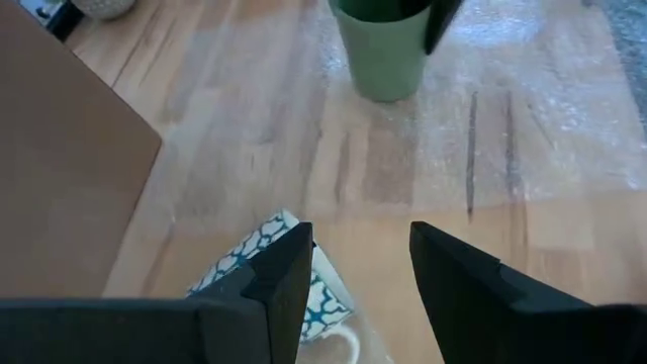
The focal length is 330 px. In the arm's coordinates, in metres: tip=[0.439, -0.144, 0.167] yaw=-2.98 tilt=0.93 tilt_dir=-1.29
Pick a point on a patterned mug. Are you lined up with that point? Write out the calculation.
Patterned mug: at (321, 299)
Where the gripper would land if lowered straight down: (377, 325)
Error right in the picture ≈ -0.028 m
Error up in the picture ≈ 0.003 m
Picture right, in the arm's axes = (cos(yaw), sin(yaw)) = (cos(-2.98), sin(-2.98)) = (-0.987, -0.161)
Picture up, in the arm's axes = (-sin(yaw), cos(yaw)) = (0.161, -0.987)
Move = error right × picture right + error up × picture up = -0.028 × (-0.987, -0.161) + 0.003 × (0.161, -0.987) = (0.028, 0.002) m
Goal = tip + move = (0.439, -0.144) + (0.028, 0.002) = (0.467, -0.142) m
Length of the move = √(0.028² + 0.002²) = 0.028 m
Lined up (within 0.02 m)? 0.028 ≥ 0.02, so no
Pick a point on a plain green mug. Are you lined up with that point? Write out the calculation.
Plain green mug: at (384, 51)
Where the gripper would land if lowered straight down: (377, 325)
Error right in the picture ≈ 0.027 m
Error up in the picture ≈ 0.203 m
Picture right, in the arm's axes = (cos(yaw), sin(yaw)) = (cos(-2.98), sin(-2.98)) = (-0.987, -0.161)
Picture up, in the arm's axes = (-sin(yaw), cos(yaw)) = (0.161, -0.987)
Move = error right × picture right + error up × picture up = 0.027 × (-0.987, -0.161) + 0.203 × (0.161, -0.987) = (0.006, -0.205) m
Goal = tip + move = (0.439, -0.144) + (0.006, -0.205) = (0.445, -0.349) m
Length of the move = √(0.006² + (-0.205)²) = 0.205 m
Lined up (within 0.02 m)? 0.205 ≥ 0.02, so no
